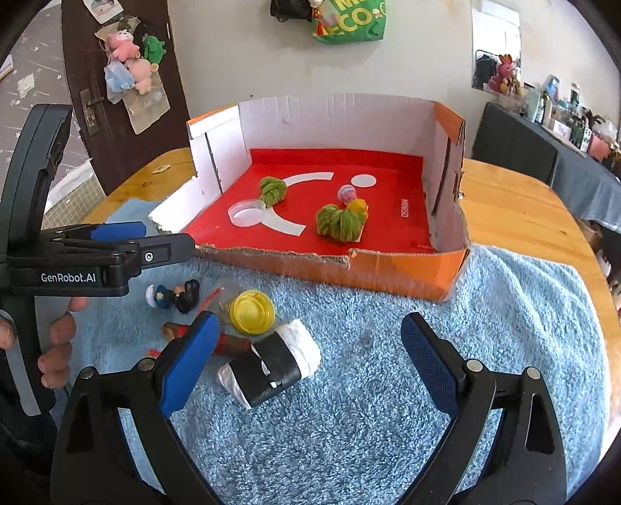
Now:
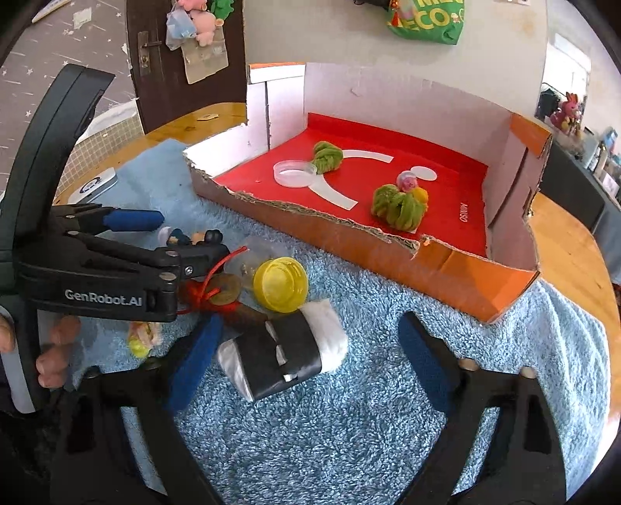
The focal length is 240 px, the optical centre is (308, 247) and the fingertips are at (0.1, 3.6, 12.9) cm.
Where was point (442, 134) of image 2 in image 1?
[375, 139]
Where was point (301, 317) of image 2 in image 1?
[276, 336]
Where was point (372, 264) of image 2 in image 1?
[326, 278]
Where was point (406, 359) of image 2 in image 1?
[370, 349]
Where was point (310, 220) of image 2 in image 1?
[263, 257]
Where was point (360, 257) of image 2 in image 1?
[314, 274]
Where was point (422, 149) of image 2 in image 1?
[359, 158]
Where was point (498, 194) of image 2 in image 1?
[434, 183]
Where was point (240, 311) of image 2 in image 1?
[228, 340]
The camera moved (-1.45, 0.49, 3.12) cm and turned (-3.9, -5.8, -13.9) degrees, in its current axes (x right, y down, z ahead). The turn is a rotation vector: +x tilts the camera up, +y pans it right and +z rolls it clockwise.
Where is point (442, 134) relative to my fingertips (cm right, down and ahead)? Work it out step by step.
Match in image 1: (375, 139)
Lens distortion: too large to triangulate
Estimated depth ≈ 23.4 cm
Right of the camera ≈ 16.1 cm
Down from the camera ≈ -13.8 cm
Offset = (right, down, depth) - fingertips = (16.1, -13.8, 23.4) - (0.1, 3.6, 12.9) = (16.0, -17.4, 10.5) cm
Between the fingers? no
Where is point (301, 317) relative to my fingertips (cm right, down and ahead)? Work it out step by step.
Match in image 1: (276, 336)
Lens distortion: too large to triangulate
Estimated depth ≈ 11.3 cm
Right of the camera = (x - centre x) * depth / focal length = (301 - 308) * 11.3 / 240 = -0.3 cm
Down from the camera = (y - centre y) * depth / focal length = (317 - 247) * 11.3 / 240 = 3.3 cm
Offset = (right, down, depth) - fingertips = (-0.3, 3.3, 11.3) - (0.1, 3.6, 12.9) = (-0.4, -0.3, -1.6) cm
Between the fingers? yes
